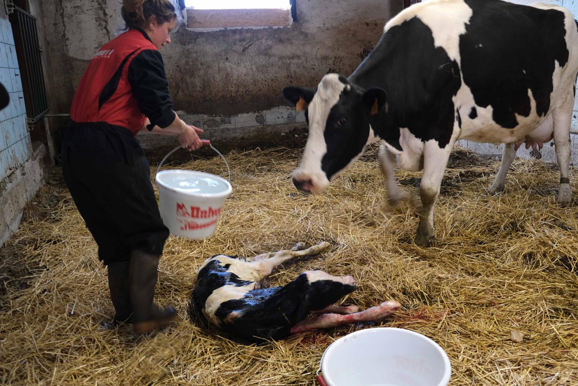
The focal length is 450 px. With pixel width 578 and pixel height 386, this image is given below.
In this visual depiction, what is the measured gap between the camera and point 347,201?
4.02 meters

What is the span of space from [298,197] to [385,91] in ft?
6.06

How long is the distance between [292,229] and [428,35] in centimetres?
168

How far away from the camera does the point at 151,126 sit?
2048 millimetres

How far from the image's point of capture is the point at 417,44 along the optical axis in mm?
2947

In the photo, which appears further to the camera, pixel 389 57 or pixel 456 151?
pixel 456 151

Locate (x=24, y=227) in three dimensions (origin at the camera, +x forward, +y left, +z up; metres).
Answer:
(3.64, 2.11, -0.28)

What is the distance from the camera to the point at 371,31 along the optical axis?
7.63m

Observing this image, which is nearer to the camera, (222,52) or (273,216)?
(273,216)

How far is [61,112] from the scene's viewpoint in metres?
6.32

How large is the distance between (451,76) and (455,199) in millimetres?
1386

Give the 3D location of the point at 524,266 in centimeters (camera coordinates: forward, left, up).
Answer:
(272, -144, -45)

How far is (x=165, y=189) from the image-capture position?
6.73 ft

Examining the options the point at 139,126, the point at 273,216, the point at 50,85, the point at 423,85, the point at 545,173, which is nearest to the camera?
the point at 139,126

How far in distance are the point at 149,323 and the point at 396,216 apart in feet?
6.85

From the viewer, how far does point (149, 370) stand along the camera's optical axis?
6.42 ft

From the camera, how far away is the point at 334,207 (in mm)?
3890

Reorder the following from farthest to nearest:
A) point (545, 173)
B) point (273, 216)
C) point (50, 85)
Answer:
point (50, 85) > point (545, 173) > point (273, 216)

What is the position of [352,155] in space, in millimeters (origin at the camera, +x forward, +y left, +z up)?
(2726, -389, 230)

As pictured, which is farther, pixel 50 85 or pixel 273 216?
pixel 50 85

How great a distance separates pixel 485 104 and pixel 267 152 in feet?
11.7

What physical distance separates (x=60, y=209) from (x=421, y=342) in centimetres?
362

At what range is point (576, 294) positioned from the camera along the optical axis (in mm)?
2379
